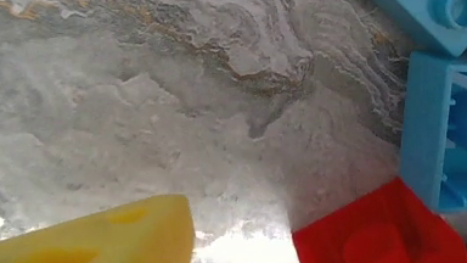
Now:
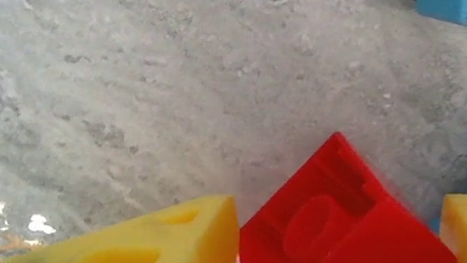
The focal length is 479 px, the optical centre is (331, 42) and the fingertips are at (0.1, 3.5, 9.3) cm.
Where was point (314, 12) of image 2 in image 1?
[287, 147]
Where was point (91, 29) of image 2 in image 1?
[92, 162]
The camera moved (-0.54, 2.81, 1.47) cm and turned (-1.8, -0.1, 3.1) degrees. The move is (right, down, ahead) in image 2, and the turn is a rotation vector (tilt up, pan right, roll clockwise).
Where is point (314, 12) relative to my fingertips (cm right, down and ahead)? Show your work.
Same point in image 1: (287, 147)
Lens distortion: small
Corrected for the turn = (287, 147) rotated by (1.8, 0.1, -3.1) degrees = (293, 134)
Disparity in y = 134 − 12 = 122 px
Pixels from centre = 134 − 42 = 92 px
Depth = (focal length × move down − pixels from centre × move ahead) / disparity = (479 × 2.81 − 92 × 1.47) / 122 = (1345.99 − 135.24) / 122 = 1210.75 / 122 = 9.9 cm
Right of the camera = (x − centre x) × depth / focal length = (314 − 331) × 9.9 / 479 = -0.4 cm
Down from the camera = (y − centre y) × depth / focal length = (12 − 42) × 9.9 / 479 = -0.6 cm
From the fingertips = (right, down, depth) − fingertips = (-0.4, -0.6, 9.9) − (0.1, 3.5, 9.3) = (-0.5, -4.1, 0.6) cm
Between the fingers? no
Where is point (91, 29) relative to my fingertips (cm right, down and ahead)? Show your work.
Same point in image 1: (92, 162)
Lens distortion: small
Corrected for the turn = (92, 162) rotated by (1.8, 0.1, -3.1) degrees = (101, 159)
Disparity in y = 159 − 29 = 130 px
Pixels from centre = 159 − 42 = 117 px
Depth = (focal length × move down − pixels from centre × move ahead) / disparity = (479 × 2.81 − 117 × 1.47) / 130 = (1345.99 − 171.99) / 130 = 1174 / 130 = 9.0 cm
Right of the camera = (x − centre x) × depth / focal length = (91 − 331) × 9.0 / 479 = -4.5 cm
Down from the camera = (y − centre y) × depth / focal length = (29 − 42) × 9.0 / 479 = -0.2 cm
From the fingertips = (right, down, depth) − fingertips = (-4.5, -0.2, 9.0) − (0.1, 3.5, 9.3) = (-4.6, -3.7, -0.3) cm
Between the fingers? no
